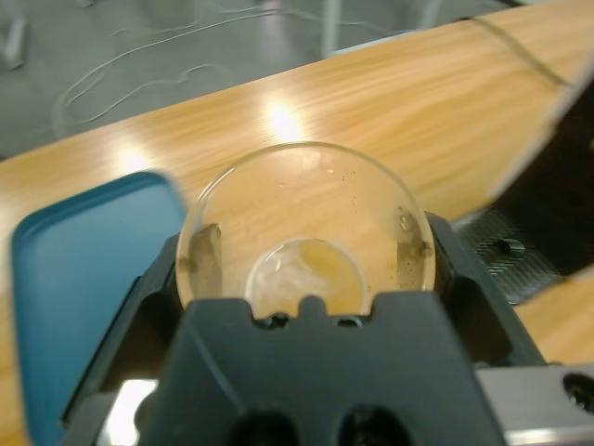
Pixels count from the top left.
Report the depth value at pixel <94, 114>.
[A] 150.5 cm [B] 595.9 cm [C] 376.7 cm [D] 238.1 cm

[A] 150.5 cm

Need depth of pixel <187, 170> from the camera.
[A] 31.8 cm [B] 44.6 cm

[A] 31.8 cm

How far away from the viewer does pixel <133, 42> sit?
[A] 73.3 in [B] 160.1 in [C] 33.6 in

[A] 73.3 in

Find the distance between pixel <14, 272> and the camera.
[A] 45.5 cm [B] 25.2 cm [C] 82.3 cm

[B] 25.2 cm

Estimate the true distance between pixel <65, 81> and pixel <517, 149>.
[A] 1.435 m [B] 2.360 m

[B] 2.360 m

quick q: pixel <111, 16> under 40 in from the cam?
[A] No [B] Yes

[A] No

